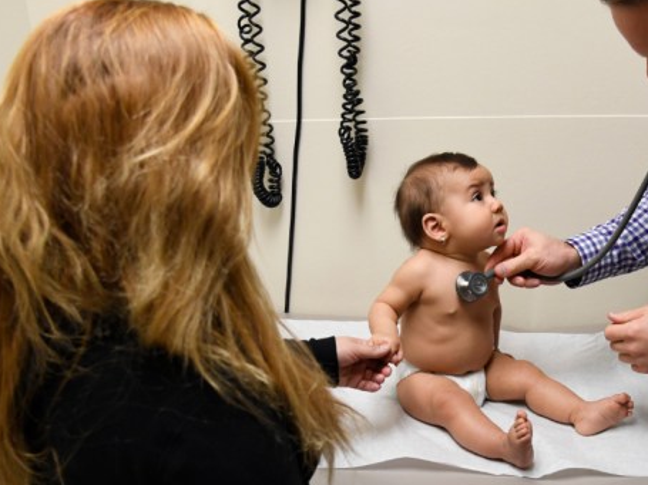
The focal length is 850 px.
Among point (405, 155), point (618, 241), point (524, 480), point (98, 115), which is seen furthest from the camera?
point (405, 155)

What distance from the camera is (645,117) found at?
1618 millimetres

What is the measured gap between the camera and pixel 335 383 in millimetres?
1253

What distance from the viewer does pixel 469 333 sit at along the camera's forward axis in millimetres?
1490

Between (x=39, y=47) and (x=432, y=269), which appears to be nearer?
(x=39, y=47)

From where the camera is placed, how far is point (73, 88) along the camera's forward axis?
803 millimetres

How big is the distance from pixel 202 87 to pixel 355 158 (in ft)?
3.05

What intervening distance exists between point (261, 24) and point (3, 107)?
3.11 feet

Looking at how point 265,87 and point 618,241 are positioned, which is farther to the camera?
point 265,87

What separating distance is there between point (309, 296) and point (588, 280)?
25.9 inches

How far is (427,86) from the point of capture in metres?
1.69

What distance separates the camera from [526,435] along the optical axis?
4.00ft

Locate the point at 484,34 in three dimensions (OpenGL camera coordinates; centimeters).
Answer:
(31, 41, -163)

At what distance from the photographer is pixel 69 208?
0.83 metres

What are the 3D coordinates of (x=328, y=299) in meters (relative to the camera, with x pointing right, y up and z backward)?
(0.01, -0.13, -1.90)

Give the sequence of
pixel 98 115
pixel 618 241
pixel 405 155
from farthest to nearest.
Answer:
pixel 405 155 → pixel 618 241 → pixel 98 115

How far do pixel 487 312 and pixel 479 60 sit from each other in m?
0.50

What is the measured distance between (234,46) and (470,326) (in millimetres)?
793

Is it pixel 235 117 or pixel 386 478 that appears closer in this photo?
pixel 235 117

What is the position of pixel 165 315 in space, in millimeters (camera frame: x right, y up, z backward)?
(-140, -66, -789)

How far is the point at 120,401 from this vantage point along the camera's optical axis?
800 mm

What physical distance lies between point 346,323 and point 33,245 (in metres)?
1.03

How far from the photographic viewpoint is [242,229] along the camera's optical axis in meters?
0.86
